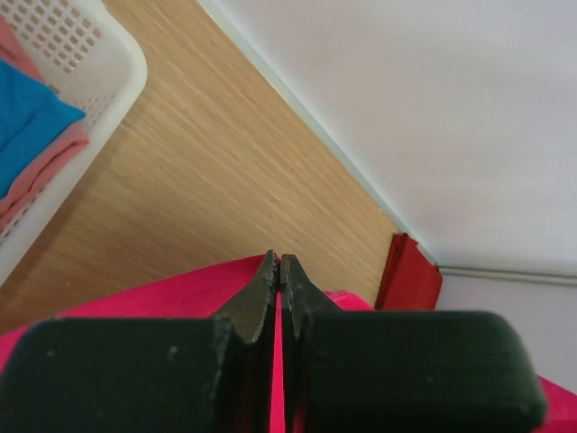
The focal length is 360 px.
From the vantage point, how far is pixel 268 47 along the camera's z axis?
55.8 centimetres

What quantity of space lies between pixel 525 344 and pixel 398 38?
76.5 cm

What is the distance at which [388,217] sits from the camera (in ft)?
2.725

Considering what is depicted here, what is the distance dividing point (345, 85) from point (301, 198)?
20.0 centimetres

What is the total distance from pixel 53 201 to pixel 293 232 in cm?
38.8

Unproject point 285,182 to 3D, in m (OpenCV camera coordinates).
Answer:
(-0.007, -0.060, 0.600)

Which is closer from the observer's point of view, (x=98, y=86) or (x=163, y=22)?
(x=98, y=86)

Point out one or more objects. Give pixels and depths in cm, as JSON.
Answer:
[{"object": "blue t-shirt", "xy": [32, 117], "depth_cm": 30.4}]

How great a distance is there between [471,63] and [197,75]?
1.206 feet

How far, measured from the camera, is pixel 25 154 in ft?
0.943

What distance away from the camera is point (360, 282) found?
0.743 metres

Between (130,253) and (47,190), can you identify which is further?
(130,253)

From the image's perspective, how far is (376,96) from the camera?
0.569 meters

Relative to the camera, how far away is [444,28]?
43.3cm

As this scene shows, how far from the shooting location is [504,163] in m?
0.597

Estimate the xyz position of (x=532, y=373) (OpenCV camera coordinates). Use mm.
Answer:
(22, 14, 32)

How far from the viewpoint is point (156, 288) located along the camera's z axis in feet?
0.600

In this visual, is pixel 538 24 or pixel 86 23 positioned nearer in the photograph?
pixel 86 23
